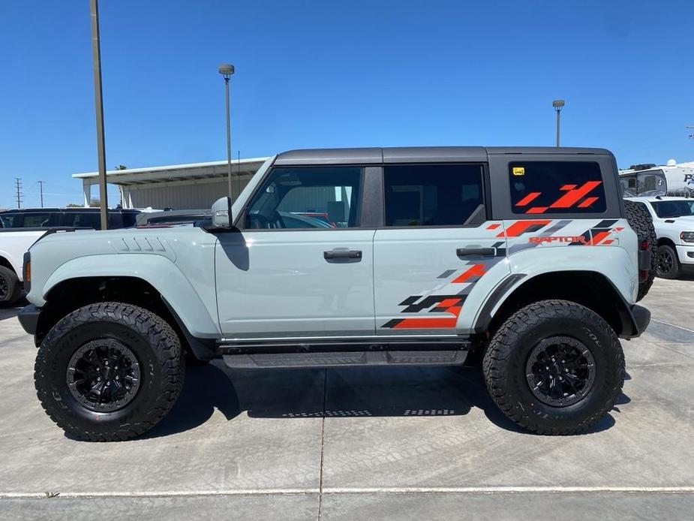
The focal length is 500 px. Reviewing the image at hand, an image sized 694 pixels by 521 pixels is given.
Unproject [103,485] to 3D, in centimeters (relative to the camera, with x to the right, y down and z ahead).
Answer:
(-142, 131, 290)

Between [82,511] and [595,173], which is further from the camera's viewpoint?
[595,173]

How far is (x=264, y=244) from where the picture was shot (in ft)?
11.2

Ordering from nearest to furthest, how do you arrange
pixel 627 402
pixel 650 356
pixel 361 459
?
pixel 361 459 → pixel 627 402 → pixel 650 356

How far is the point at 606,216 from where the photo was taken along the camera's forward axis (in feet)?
11.5

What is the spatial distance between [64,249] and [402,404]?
2782 mm

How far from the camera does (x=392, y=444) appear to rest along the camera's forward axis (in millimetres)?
3373

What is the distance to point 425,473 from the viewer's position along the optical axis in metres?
3.01

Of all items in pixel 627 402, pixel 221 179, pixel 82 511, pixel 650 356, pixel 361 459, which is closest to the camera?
pixel 82 511

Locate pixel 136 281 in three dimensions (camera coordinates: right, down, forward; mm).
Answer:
(-1494, 147, 3533)

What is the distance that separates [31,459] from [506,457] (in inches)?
120

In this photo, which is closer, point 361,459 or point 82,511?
point 82,511

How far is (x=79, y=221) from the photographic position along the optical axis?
9.73 metres

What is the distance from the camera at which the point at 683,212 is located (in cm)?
1113

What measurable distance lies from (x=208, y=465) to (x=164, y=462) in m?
0.29

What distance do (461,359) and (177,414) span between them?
7.40 ft

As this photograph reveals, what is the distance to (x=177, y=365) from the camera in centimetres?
339

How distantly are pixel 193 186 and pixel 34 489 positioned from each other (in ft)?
103

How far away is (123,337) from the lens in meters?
3.36

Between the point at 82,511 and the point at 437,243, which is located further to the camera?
the point at 437,243

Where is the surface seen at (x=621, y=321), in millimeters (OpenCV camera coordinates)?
(1986, 442, 3594)

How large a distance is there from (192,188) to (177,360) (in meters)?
31.1

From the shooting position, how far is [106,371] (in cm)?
345
